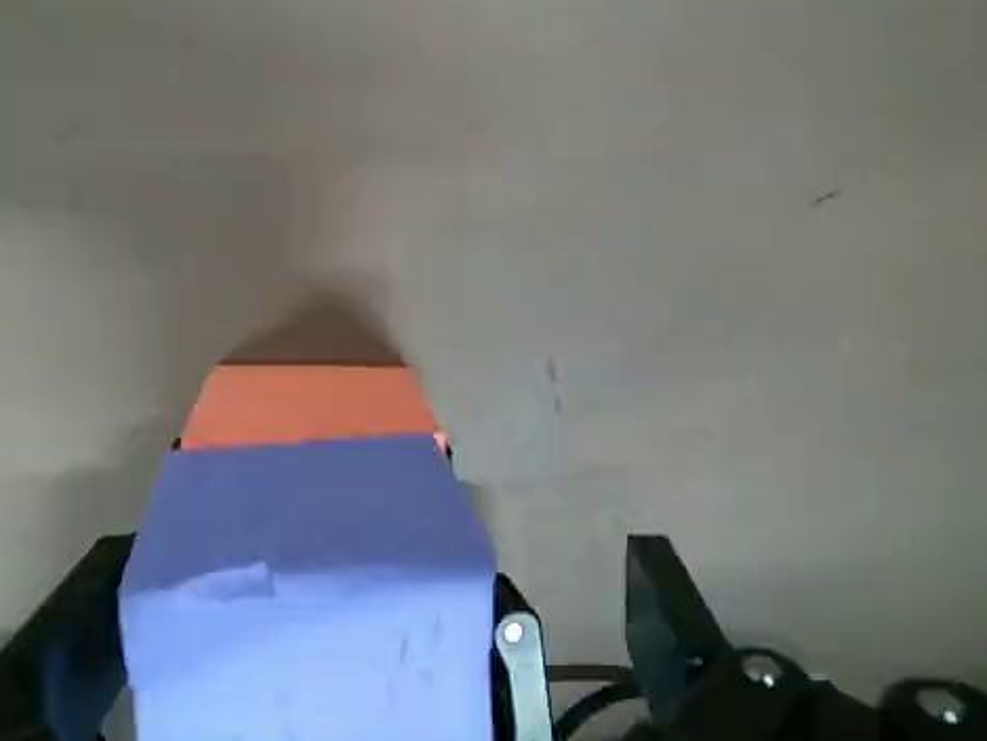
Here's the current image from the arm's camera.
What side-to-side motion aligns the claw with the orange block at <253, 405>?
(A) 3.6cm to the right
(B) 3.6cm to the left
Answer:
B
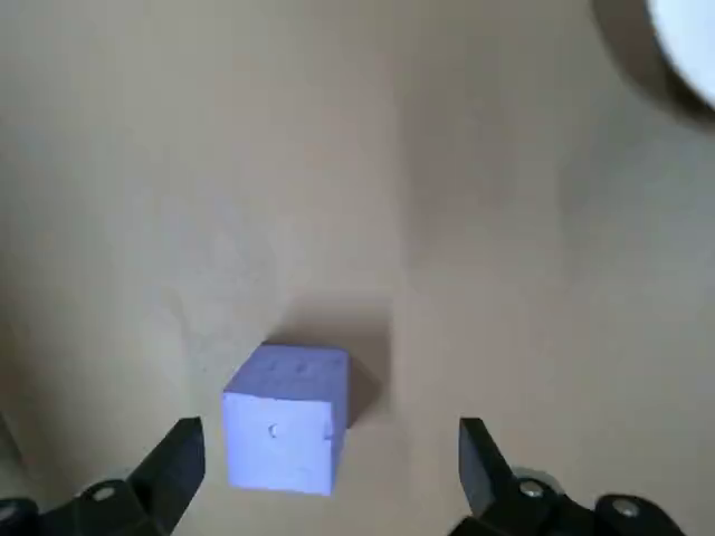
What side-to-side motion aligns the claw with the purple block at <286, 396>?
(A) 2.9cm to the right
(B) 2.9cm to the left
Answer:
B
